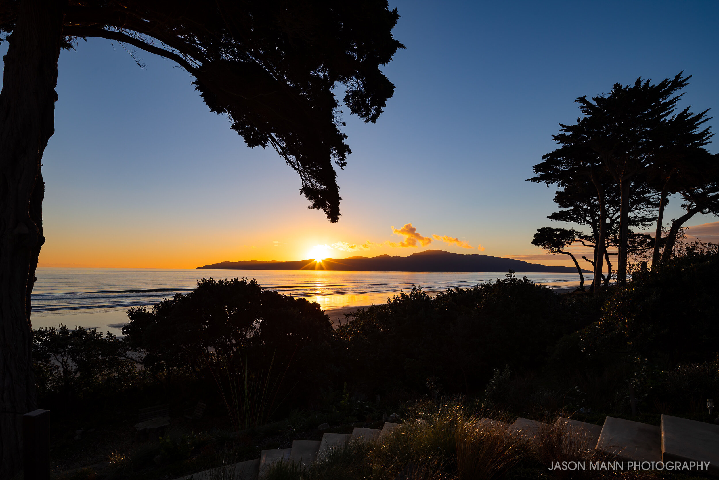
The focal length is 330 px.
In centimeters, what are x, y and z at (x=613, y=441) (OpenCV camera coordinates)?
(213, 169, 274)

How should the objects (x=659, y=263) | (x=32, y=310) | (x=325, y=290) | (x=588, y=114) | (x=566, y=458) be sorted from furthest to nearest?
1. (x=325, y=290)
2. (x=32, y=310)
3. (x=588, y=114)
4. (x=659, y=263)
5. (x=566, y=458)

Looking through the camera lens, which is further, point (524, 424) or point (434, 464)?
point (524, 424)

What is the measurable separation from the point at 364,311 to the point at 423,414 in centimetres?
713

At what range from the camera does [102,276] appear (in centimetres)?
7294

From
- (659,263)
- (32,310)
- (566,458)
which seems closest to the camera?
(566,458)

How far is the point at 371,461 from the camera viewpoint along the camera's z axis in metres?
2.78

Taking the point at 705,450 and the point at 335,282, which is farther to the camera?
the point at 335,282

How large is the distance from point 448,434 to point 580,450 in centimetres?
97

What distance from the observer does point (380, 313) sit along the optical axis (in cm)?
946

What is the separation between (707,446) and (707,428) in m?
0.43

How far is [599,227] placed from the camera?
18.7m

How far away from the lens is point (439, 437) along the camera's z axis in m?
2.81

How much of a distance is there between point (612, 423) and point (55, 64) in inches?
312

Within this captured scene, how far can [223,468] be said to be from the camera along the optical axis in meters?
2.89

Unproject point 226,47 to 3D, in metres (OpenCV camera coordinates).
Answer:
(-2.27, -3.27, 5.55)

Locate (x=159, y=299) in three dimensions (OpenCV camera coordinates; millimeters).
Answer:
(-19993, 5942, 32562)

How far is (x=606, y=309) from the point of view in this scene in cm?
561

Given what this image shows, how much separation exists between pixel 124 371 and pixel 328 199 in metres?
6.44

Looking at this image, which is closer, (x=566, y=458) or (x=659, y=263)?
(x=566, y=458)

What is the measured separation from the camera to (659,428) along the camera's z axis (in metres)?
2.97

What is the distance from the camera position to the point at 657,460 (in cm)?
248

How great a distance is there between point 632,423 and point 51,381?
394 inches
